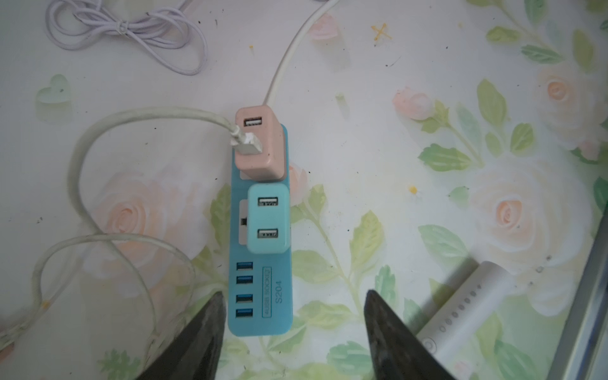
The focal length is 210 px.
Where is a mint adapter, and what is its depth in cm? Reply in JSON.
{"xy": [267, 218], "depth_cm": 13.0}
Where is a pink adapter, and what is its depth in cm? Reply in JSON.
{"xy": [267, 161], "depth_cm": 13.5}
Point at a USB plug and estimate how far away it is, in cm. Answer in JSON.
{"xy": [244, 148], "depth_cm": 12.5}
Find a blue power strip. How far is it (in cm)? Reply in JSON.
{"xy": [283, 272], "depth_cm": 16.6}
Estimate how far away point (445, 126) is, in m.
0.227
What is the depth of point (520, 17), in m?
0.257
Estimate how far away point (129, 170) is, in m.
0.211
